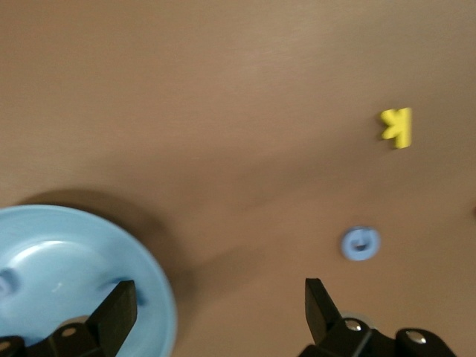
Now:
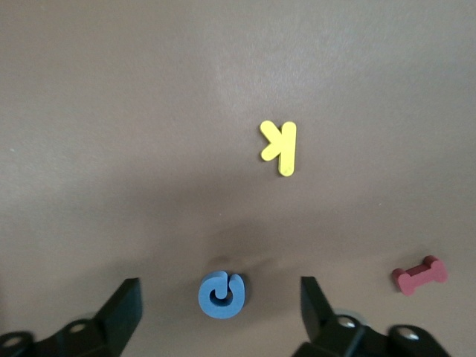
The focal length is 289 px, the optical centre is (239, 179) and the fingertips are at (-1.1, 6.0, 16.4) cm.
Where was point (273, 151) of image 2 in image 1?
[391, 132]
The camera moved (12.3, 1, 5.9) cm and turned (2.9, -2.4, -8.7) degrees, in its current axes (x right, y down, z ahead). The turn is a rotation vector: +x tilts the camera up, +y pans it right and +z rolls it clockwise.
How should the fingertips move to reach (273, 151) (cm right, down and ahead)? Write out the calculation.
Same point in image 1: (391, 132)
Lens distortion: small
Without the rotation = (391, 132) rotated by (-2.9, 2.4, 8.7) degrees = (410, 171)
Disparity in x = 410 − 273 = 137 px
Pixels from centre = 410 − 239 = 171 px
Depth = (focal length × move right − pixels from centre × move ahead) ÷ disparity = (289 × 12.3 − 171 × 5.9) ÷ 137 = (3554.7 − 1008.9) ÷ 137 = 2545.8 ÷ 137 = 18.6 cm
Right of the camera = (x − centre x) × depth ÷ focal length = (273 − 239) × 18.6 ÷ 289 = 2.2 cm
Down from the camera = (y − centre y) × depth ÷ focal length = (151 − 179) × 18.6 ÷ 289 = -1.8 cm
From the fingertips = (right, down, depth) − fingertips = (2.2, -1.8, 18.6) − (-1.1, 6.0, 16.4) = (3.3, -7.8, 2.2) cm
Would closing now pinch that exact spot? no
